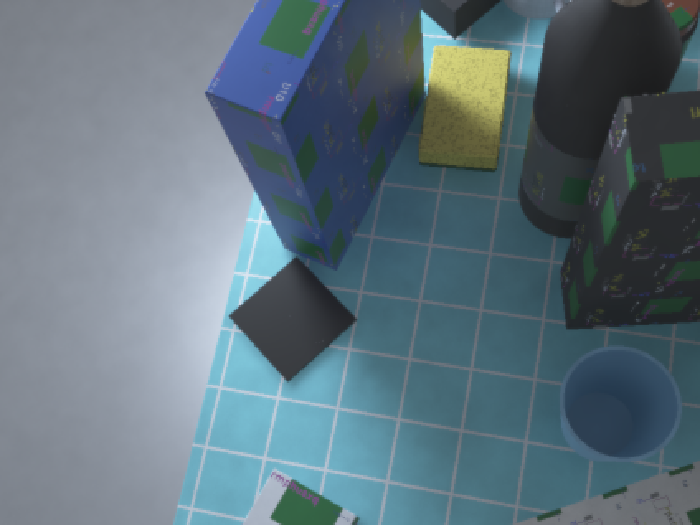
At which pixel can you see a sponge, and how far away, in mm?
[464, 108], 810 mm

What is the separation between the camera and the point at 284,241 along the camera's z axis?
0.793m

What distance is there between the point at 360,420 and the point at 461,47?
362 millimetres

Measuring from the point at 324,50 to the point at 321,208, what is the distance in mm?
153

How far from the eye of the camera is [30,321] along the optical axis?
1627 millimetres

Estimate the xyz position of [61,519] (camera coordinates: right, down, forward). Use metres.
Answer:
(-0.506, 0.450, 1.491)

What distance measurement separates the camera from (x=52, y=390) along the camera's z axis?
1.575 metres

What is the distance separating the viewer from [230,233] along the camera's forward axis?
1642 millimetres

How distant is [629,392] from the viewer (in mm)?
706

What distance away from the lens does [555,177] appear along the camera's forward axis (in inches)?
27.14

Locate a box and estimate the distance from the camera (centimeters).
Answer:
(326, 78), 58.9 centimeters

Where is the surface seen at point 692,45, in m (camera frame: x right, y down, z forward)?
(0.322, -0.204, 0.840)

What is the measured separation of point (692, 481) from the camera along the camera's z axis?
2.314 ft

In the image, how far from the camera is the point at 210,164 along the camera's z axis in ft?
5.570
